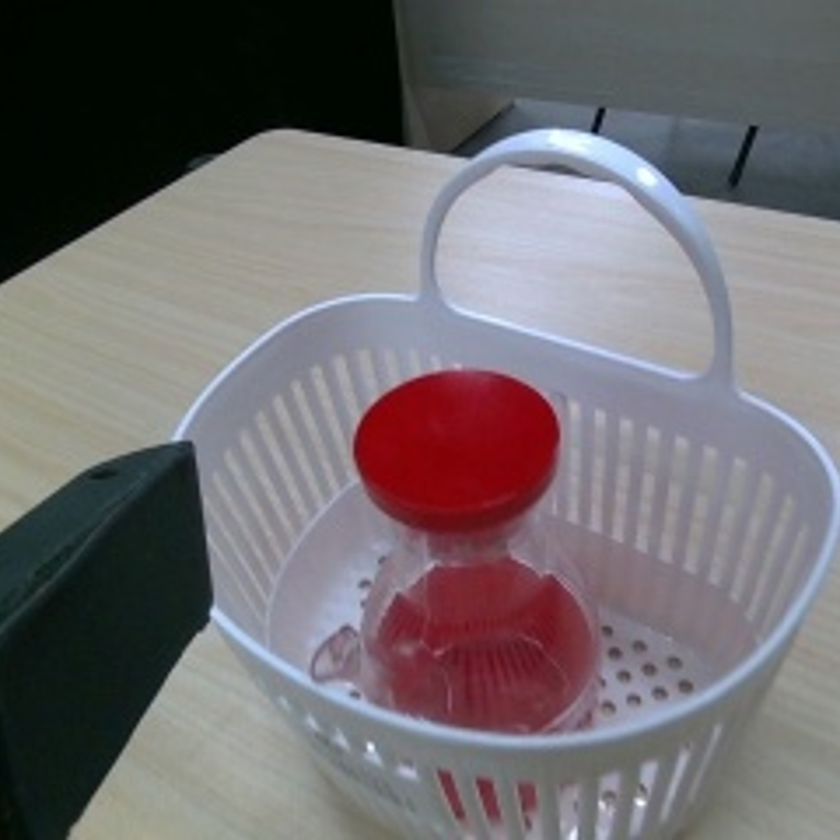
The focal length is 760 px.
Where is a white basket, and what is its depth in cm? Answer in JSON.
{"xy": [694, 505], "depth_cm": 21.5}
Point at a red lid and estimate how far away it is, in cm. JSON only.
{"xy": [456, 432], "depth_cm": 15.7}
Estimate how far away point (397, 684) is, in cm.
17.3
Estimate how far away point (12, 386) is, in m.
0.382
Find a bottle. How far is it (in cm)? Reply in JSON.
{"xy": [477, 631], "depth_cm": 16.4}
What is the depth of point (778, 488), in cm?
18.7
